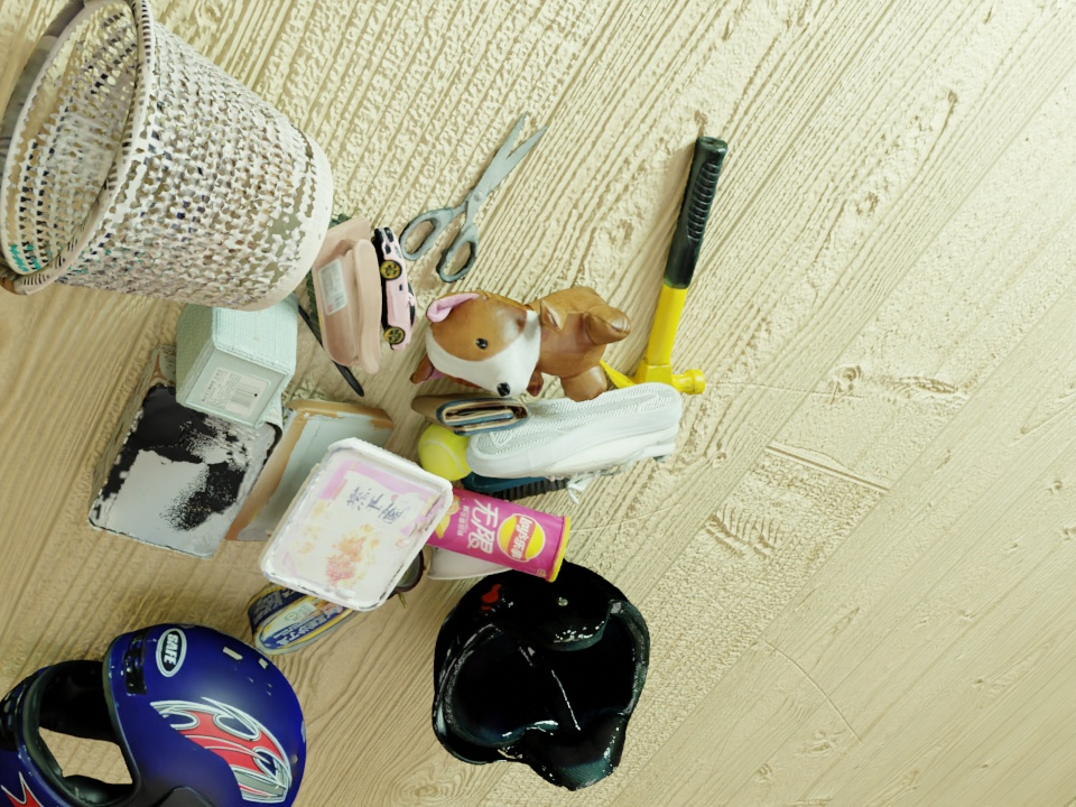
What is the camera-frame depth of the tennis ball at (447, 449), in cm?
107.9
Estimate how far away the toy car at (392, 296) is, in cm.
94.9
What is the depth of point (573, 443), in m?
1.032
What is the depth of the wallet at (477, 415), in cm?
102.5
